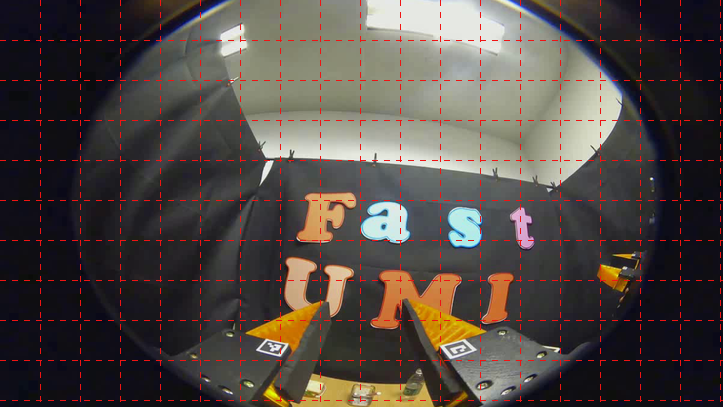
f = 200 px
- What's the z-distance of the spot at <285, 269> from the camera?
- Roughly 0.804 m.
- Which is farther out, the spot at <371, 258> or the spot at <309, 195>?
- The spot at <309, 195>, by depth.
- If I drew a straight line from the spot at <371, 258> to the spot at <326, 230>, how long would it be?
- Around 0.260 m.
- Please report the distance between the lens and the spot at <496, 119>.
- 1.777 m from the camera.
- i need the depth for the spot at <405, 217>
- Around 0.870 m.
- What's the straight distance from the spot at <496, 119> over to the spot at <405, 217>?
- It's about 2.175 m.
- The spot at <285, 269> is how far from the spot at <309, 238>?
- About 0.209 m, straight-line.
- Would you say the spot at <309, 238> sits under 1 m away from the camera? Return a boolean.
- true
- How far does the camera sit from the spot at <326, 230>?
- I'd estimate 0.884 m.
